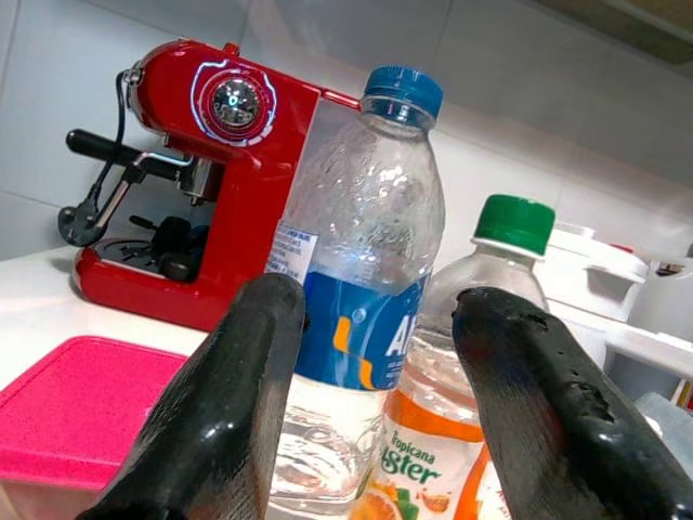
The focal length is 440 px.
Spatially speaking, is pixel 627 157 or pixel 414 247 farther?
pixel 627 157

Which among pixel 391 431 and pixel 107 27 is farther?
pixel 107 27

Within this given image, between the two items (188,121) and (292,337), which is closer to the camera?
(292,337)

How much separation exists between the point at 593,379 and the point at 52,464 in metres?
0.154

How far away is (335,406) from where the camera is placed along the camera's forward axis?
0.152m

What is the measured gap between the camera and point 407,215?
15.1 cm

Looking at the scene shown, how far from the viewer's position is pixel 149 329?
0.414 metres

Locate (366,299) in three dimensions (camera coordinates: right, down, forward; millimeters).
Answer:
(7, 15, 146)

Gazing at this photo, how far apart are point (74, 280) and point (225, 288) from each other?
0.146m

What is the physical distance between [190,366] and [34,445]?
0.115 m

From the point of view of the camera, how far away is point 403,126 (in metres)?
0.162

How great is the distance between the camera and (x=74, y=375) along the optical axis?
0.184 metres

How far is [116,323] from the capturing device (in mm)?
403

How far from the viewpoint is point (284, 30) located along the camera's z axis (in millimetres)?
631

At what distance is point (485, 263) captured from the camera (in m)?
0.176

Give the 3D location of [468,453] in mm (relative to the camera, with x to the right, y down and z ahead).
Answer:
(46, 75, 165)

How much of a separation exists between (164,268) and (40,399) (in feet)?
0.982
